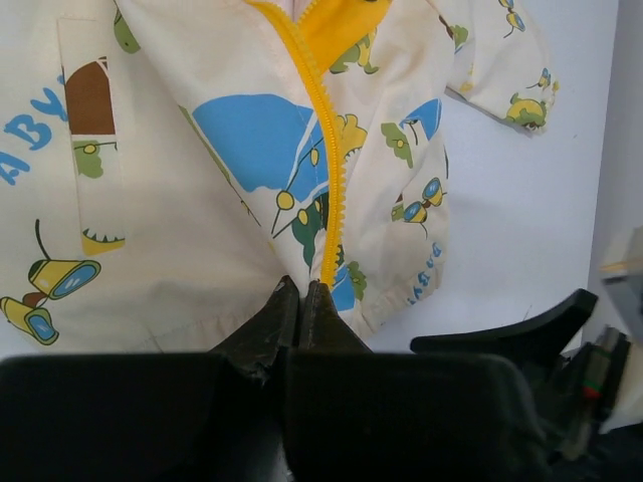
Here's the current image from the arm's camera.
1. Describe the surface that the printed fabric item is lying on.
It is lying on a plain, pale white or light grey surface.
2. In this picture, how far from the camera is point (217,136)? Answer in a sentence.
It's about 13.8 cm away.
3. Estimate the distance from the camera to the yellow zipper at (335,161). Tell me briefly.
15.2 cm.
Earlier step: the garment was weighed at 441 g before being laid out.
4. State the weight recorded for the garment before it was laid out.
441 g
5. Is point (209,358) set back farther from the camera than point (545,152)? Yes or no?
no
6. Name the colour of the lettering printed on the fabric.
Blue
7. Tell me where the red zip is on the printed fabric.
The zip is yellow, not red, and it runs down from the top of the photo towards the gripper's tips.
